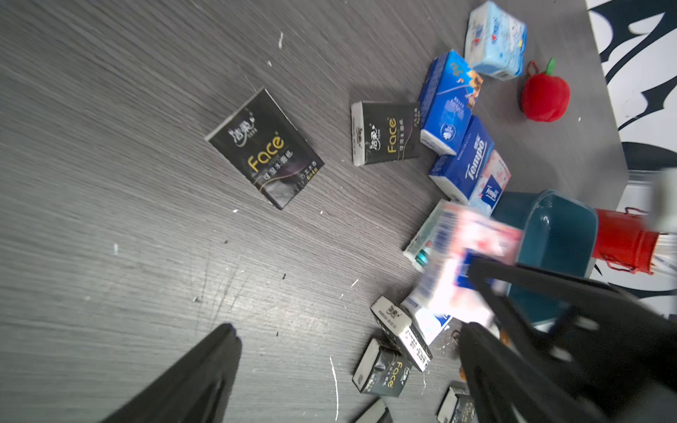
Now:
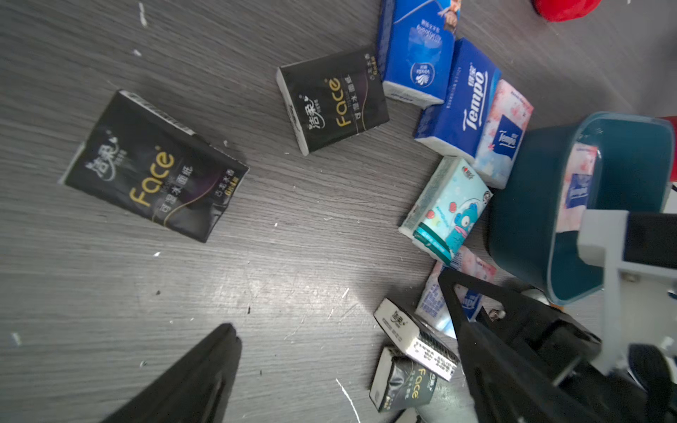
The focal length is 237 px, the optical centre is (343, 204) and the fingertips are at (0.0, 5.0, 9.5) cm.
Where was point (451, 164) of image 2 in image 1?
[451, 201]
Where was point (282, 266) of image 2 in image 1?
[316, 246]
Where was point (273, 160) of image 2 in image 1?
[332, 163]
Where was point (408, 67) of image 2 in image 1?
[440, 125]
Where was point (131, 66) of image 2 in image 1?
[263, 71]
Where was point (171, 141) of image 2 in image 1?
[283, 131]
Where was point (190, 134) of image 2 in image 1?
[295, 129]
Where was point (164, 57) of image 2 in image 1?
[285, 71]
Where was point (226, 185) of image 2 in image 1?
[309, 172]
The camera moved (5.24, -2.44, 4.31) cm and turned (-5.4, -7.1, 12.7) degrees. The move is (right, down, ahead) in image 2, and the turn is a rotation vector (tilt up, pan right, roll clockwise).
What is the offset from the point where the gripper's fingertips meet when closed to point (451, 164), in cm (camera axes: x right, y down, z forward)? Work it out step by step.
Match in image 1: (451, 201)
Lens distortion: small
Corrected for the turn = (451, 201) rotated by (5.4, 7.1, -12.7) degrees = (484, 149)
Shift in x = 484 − 451 = 33 px
Pixels from centre = 484 − 343 = 141 px
Depth = (focal length × move right − pixels from centre × move ahead) ÷ shift = (237 × 5.24 − 141 × 4.31) ÷ 33 = (1241.88 − 607.71) ÷ 33 = 634.17 ÷ 33 = 19.2 cm
Right of the camera ≈ 8.7 cm
Down from the camera ≈ -3.0 cm
From the fingertips = (right, down, depth) − fingertips = (8.7, -3.0, 19.2) − (0.0, 5.0, 9.5) = (8.7, -8.0, 9.7) cm
Between the fingers? no
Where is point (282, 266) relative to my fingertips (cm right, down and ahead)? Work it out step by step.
Match in image 1: (316, 246)
Lens distortion: small
Corrected for the turn = (316, 246) rotated by (5.4, 7.1, -12.7) degrees = (353, 225)
Shift in x = 353 − 282 = 71 px
Pixels from centre = 353 − 343 = 10 px
Depth = (focal length × move right − pixels from centre × move ahead) ÷ shift = (237 × 5.24 − 10 × 4.31) ÷ 71 = (1241.88 − 43.1) ÷ 71 = 1198.78 ÷ 71 = 16.9 cm
Right of the camera ≈ -4.4 cm
Down from the camera ≈ 4.1 cm
From the fingertips = (right, down, depth) − fingertips = (-4.4, 4.1, 16.9) − (0.0, 5.0, 9.5) = (-4.4, -0.9, 7.4) cm
Between the fingers? no
